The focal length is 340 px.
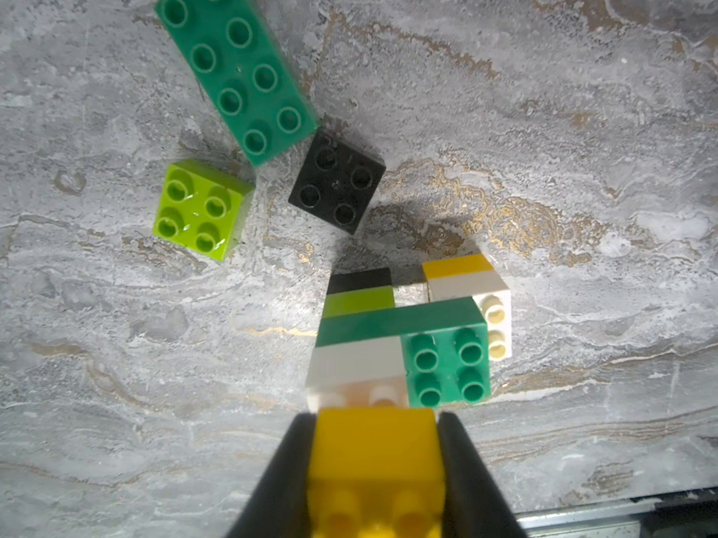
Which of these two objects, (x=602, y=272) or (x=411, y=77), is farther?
(x=602, y=272)

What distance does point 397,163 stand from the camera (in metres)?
0.16

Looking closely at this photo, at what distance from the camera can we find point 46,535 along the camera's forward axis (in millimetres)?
264

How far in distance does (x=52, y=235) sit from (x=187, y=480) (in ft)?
0.53

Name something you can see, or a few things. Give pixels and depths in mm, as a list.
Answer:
- black brick (336, 183): 144 mm
- lime brick (201, 209): 151 mm
- yellow brick (375, 455): 75 mm
- half-built giraffe (404, 332): 127 mm
- long green brick (236, 58): 128 mm

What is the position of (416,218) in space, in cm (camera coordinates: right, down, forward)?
(2.9, -2.4, 16.8)

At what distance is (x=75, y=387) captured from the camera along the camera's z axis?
21.4cm

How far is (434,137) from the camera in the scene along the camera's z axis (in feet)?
0.50

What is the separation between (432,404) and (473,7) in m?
0.15

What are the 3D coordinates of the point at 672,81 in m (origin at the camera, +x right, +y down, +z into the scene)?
(0.138, -0.078, 0.139)

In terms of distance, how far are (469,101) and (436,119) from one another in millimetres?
16

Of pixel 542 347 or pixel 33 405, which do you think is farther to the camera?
pixel 33 405

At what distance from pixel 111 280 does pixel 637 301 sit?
0.917ft

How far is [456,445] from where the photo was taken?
8.1cm

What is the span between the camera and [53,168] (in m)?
0.17

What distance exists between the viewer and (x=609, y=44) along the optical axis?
0.14m

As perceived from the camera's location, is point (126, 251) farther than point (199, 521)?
No

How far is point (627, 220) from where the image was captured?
0.16 meters
